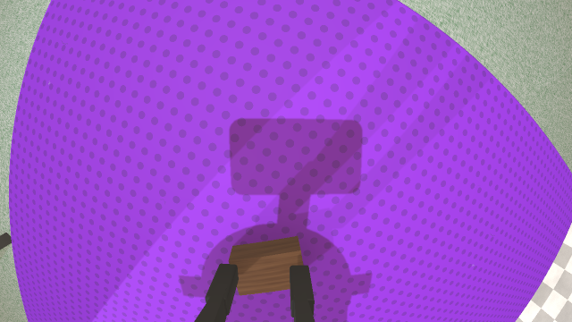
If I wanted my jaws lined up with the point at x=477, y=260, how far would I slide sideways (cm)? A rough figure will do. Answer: right 15 cm
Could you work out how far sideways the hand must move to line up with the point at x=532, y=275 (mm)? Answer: right 264 mm
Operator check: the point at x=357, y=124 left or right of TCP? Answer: right
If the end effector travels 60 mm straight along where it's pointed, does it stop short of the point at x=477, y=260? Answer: no
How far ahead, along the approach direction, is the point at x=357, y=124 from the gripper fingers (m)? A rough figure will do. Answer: roughly 0.02 m
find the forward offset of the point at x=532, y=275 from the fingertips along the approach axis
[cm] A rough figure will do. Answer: roughly 3 cm
